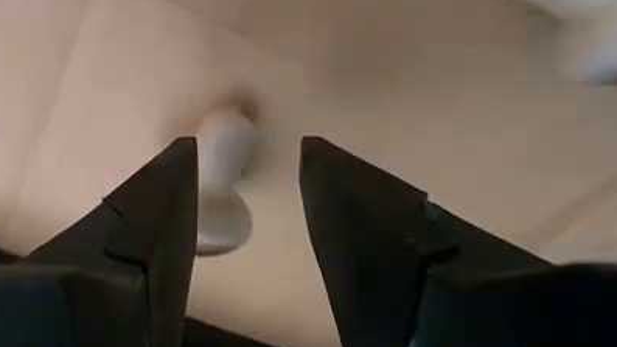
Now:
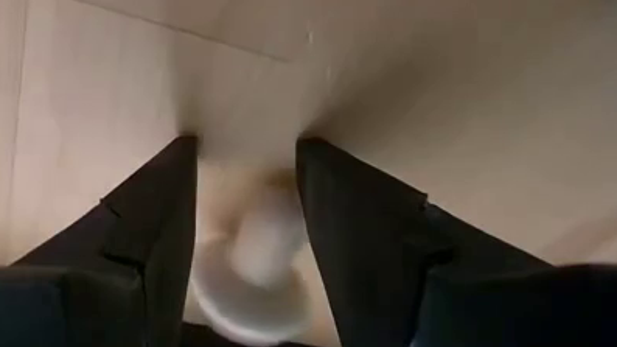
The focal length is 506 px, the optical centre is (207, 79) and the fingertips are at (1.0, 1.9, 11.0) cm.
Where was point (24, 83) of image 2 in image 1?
[73, 53]
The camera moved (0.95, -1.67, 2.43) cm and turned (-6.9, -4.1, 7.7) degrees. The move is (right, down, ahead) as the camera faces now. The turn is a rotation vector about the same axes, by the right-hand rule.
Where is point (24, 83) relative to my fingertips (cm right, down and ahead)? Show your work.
In image 1: (73, 53)
Lens distortion: small
Without the rotation = (73, 53) rotated by (6.9, 4.1, -7.7) degrees = (103, 8)
Disparity in x = 103 - 24 = 79 px
Pixels from centre = 103 - 207 = -104 px
Depth = (focal length * move right - pixels from centre * move ahead) / disparity = (506 * 0.95 - (-104) * 2.43) / 79 = (480.7 - (-252.72)) / 79 = 733.42 / 79 = 9.3 cm
Right of the camera = (x - centre x) * depth / focal length = (24 - 207) * 9.3 / 506 = -3.4 cm
Down from the camera = (y - centre y) * depth / focal length = (83 - 79) * 9.3 / 506 = 0.1 cm
Offset = (right, down, depth) - fingertips = (-3.4, 0.1, 9.3) - (1.0, 1.9, 11.0) = (-4.4, -1.8, -1.7) cm
Would the fingertips close on that exact spot? no
